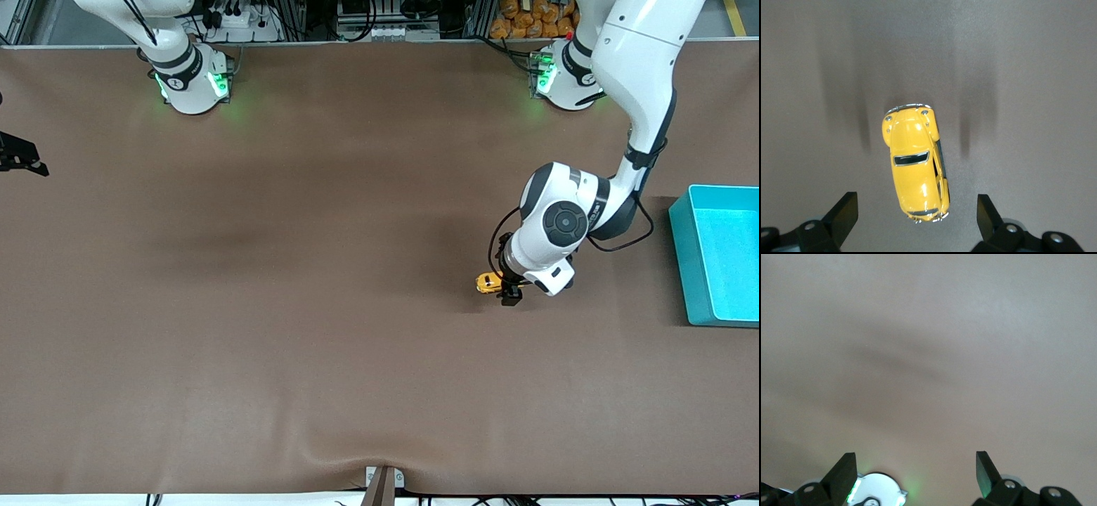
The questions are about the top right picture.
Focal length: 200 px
Centering the tool tip on the car at (916, 164) calls for a sideways translation of 0.1cm to the left.
To aim directly at the car at (916, 164), the end effector must shift, in its own camera frame, up.
The z-distance from the camera to the car at (916, 164) is 16.3cm.
